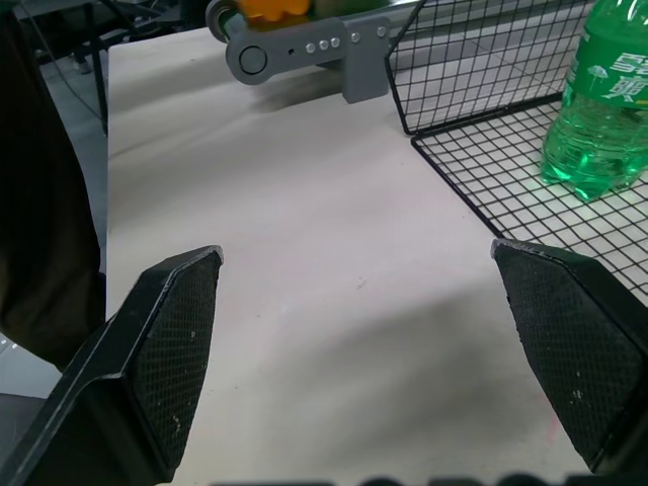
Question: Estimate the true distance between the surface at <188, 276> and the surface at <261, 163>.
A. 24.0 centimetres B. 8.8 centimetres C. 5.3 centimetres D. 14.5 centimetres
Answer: A

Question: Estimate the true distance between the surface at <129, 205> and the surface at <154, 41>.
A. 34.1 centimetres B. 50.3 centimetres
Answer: A

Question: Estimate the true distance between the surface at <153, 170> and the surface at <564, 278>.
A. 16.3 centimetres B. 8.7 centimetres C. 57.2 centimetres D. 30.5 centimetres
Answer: D

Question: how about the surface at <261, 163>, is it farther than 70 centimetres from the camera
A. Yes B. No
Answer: B

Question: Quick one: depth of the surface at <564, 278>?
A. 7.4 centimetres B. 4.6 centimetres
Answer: A

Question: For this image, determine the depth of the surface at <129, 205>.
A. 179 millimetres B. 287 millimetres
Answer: B

